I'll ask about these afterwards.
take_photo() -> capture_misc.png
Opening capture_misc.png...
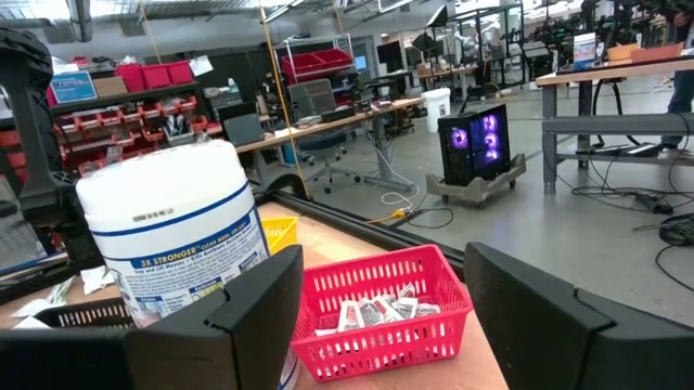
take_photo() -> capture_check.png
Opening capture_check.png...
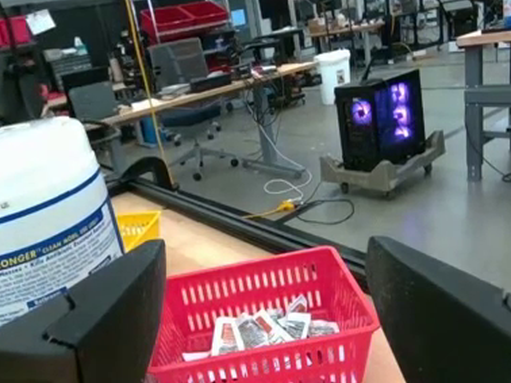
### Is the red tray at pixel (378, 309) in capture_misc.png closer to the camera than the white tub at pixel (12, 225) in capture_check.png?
No

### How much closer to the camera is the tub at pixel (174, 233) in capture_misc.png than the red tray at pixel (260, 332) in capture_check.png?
142 millimeters

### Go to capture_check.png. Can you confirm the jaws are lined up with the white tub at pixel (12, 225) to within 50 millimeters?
No

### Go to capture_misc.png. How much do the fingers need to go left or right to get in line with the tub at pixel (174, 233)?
Left by 103 millimeters

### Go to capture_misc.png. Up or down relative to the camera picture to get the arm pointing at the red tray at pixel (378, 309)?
Down

